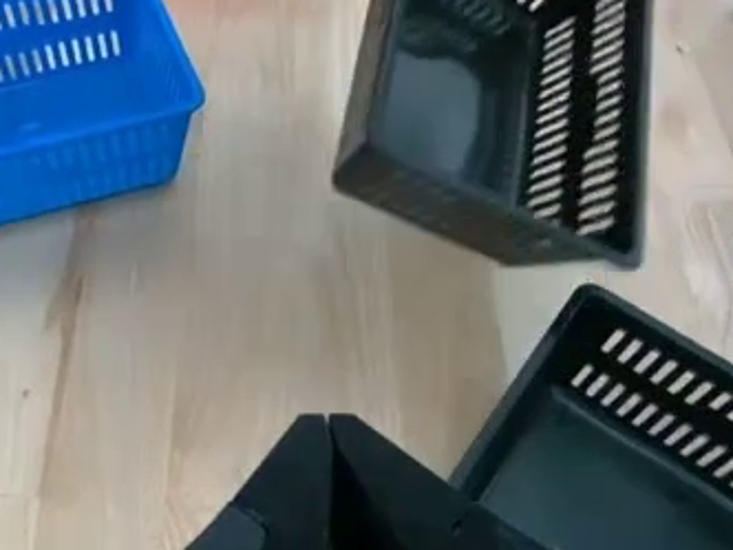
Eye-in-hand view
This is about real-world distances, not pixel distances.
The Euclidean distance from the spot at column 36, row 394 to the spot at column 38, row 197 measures 90 mm.
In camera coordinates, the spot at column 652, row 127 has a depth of 417 mm.
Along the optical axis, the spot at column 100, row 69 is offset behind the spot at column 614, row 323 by 97 mm.
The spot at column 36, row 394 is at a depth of 271 mm.
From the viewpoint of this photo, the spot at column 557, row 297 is 343 mm away.
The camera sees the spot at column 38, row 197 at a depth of 304 mm.
